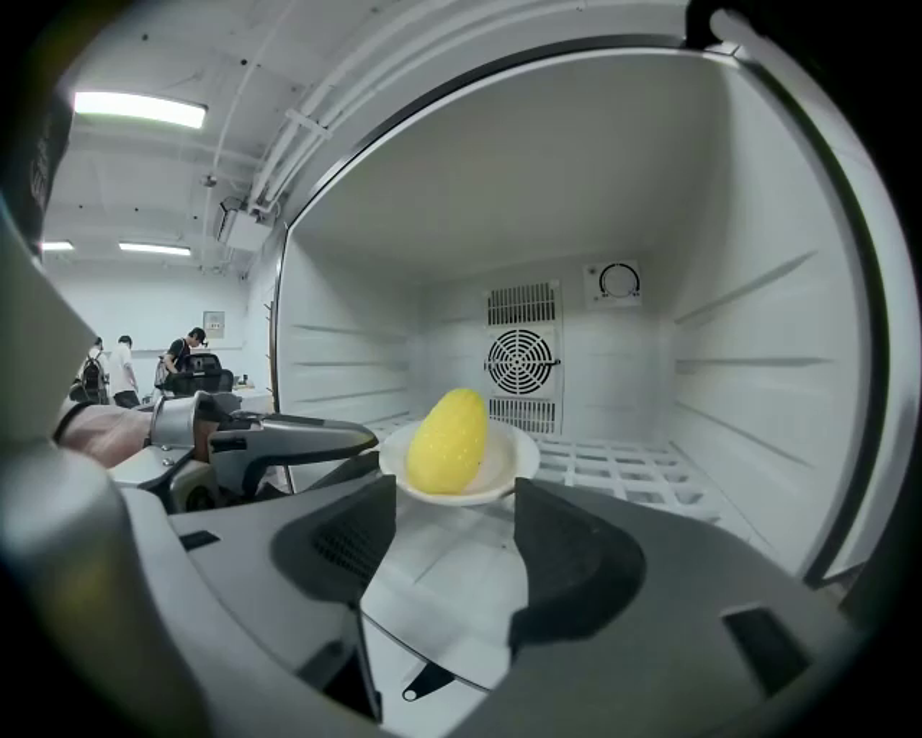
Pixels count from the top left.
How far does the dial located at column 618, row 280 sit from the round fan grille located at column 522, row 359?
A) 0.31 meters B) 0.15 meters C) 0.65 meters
B) 0.15 meters
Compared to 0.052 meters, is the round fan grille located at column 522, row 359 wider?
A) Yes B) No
A) Yes
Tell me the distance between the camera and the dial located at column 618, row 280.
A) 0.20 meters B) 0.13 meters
A) 0.20 meters
